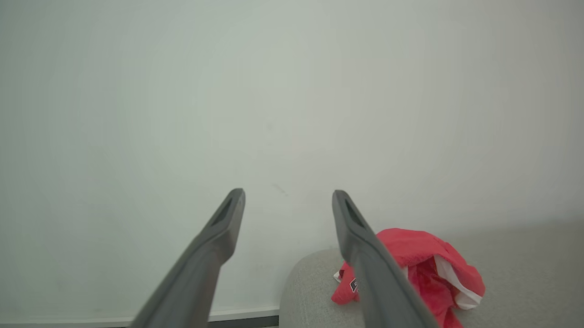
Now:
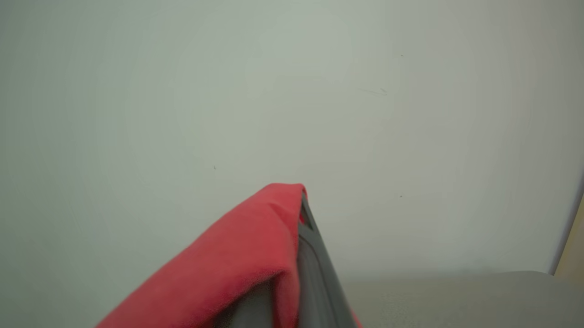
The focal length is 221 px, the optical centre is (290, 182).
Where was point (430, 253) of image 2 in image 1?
[503, 194]
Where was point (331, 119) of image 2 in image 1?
[383, 46]
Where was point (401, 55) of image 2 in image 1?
out of view
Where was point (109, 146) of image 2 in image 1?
[146, 112]
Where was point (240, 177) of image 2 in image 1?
[286, 129]
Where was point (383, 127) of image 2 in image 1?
[445, 49]
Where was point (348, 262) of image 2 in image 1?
[412, 213]
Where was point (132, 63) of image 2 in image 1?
[156, 13]
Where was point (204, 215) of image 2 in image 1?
[253, 175]
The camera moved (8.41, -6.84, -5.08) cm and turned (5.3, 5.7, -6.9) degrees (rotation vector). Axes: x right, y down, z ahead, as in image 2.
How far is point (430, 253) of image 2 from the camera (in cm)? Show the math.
In image 1: (503, 194)
Lens distortion: too large to triangulate
Depth by eye ~ 71.8 cm
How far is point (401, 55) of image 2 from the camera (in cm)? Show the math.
In image 1: out of view, so can't triangulate
Depth by eye ~ 57.7 cm
